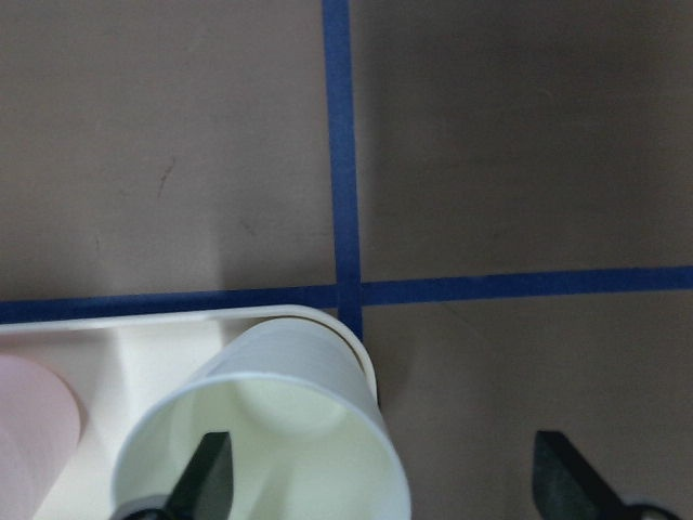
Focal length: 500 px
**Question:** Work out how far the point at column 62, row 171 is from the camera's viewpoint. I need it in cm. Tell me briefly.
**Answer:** 19.5 centimetres.

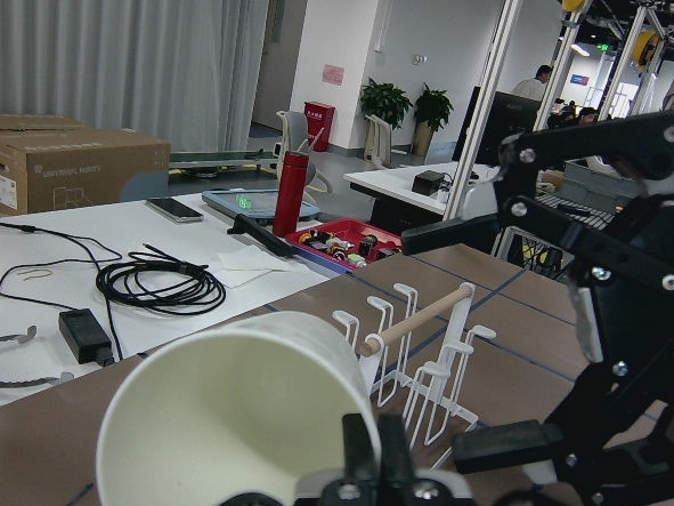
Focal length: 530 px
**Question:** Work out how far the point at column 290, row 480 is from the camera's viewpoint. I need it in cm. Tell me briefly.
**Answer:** 21.7 centimetres.

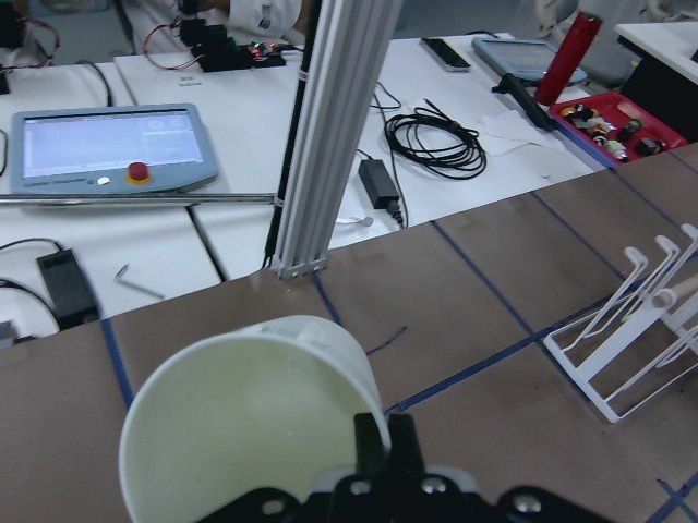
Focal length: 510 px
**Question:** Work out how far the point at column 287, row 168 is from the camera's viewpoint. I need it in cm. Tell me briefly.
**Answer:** 55.3 centimetres.

